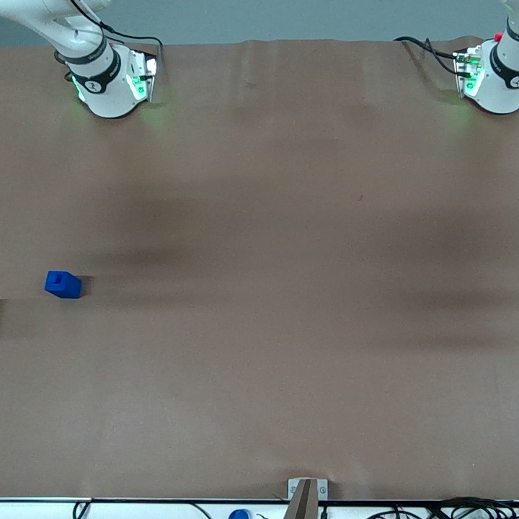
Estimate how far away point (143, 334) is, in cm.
108.7
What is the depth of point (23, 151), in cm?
126.7
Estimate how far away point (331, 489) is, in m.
0.95
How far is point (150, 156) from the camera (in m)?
1.25
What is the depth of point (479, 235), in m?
1.14
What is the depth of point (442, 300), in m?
1.10
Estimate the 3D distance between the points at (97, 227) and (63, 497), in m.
0.61
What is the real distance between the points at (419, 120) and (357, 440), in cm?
83.3
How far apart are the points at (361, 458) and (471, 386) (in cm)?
28.4
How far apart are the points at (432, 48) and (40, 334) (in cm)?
123.2
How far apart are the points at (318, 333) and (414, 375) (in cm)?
23.0
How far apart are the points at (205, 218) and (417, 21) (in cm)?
189.6
